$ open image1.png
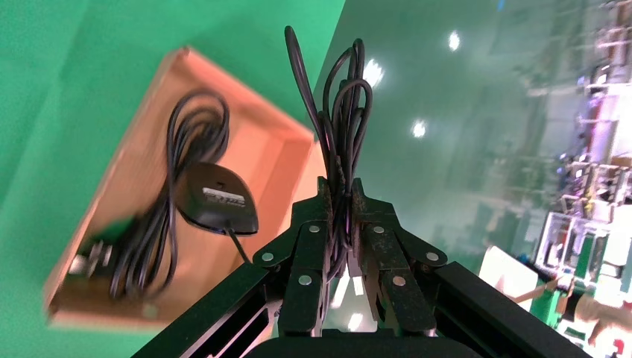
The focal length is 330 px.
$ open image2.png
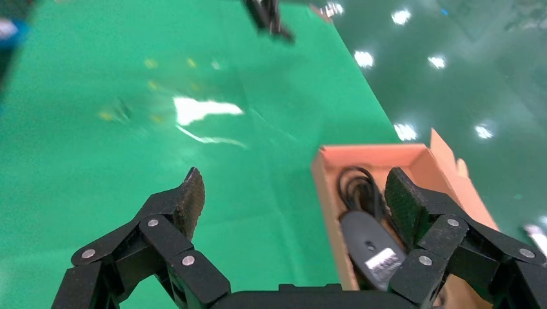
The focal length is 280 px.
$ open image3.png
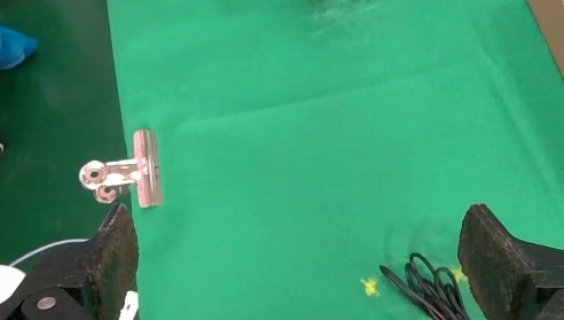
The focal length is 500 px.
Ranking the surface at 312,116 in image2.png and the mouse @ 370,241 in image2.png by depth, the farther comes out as the surface at 312,116 in image2.png.
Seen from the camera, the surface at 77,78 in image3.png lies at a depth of 136 centimetres.
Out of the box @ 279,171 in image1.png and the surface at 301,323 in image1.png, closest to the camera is the surface at 301,323 in image1.png.
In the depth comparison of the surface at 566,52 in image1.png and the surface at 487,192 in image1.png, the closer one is the surface at 487,192 in image1.png.
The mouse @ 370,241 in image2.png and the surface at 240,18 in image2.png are 50 centimetres apart.
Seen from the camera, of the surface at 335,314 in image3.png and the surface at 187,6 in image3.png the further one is the surface at 187,6 in image3.png.
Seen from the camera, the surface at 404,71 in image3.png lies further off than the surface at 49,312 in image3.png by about 36 centimetres.
